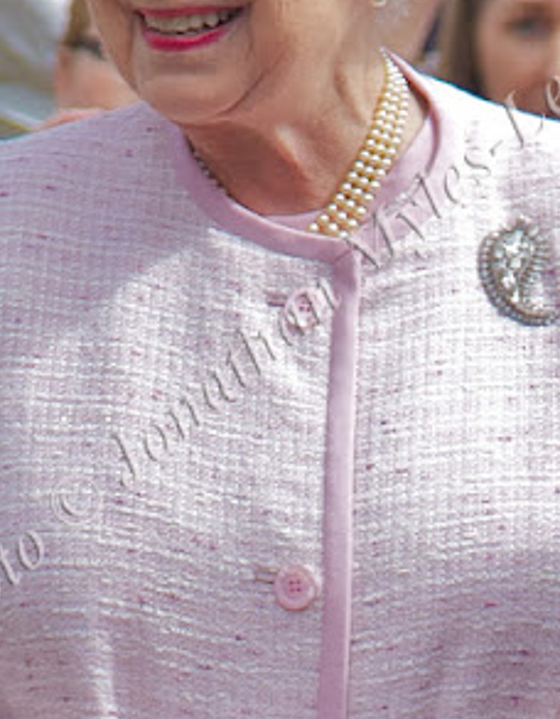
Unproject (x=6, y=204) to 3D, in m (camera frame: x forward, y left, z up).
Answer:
(5.39, 0.30, 0.17)

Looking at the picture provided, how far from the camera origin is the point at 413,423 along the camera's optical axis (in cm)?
510

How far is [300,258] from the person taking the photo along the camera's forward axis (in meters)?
5.28

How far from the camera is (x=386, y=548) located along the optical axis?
5004mm

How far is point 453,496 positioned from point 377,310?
0.30 metres

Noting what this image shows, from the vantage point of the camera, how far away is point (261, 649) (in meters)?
4.98

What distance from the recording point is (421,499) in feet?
16.5

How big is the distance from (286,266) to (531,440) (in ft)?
1.25

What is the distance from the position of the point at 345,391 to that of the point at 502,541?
11.2 inches

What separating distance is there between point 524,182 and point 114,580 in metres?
0.67

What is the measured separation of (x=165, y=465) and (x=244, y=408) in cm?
12

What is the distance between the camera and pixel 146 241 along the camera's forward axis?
535 centimetres

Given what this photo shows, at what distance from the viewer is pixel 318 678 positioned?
4.97 m

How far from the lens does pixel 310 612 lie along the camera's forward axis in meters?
4.98

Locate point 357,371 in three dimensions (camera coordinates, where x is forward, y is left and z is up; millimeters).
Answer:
(5177, -81, -13)

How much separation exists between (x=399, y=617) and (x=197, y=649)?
0.68 ft

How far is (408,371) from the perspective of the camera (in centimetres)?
516

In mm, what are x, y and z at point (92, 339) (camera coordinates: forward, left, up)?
(5237, 200, 21)
